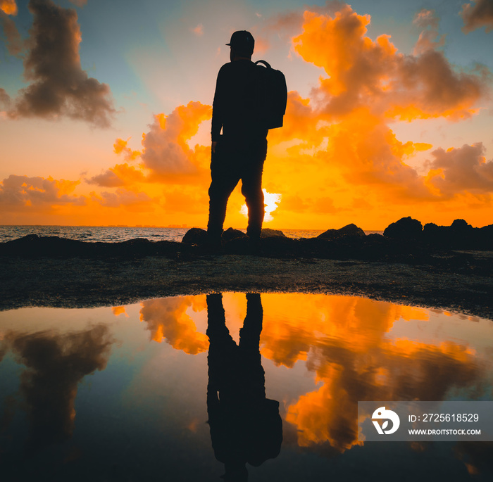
> Is the width of the silhouetted man at pixel (x=236, y=140) above 1m?
No
> Estimate the physical length of the backpack at pixel (x=270, y=95) from the picture.
Roughly 0.53m at its longest.
> The silhouetted man at pixel (x=236, y=140) — real length?
It comes to about 1.74m.
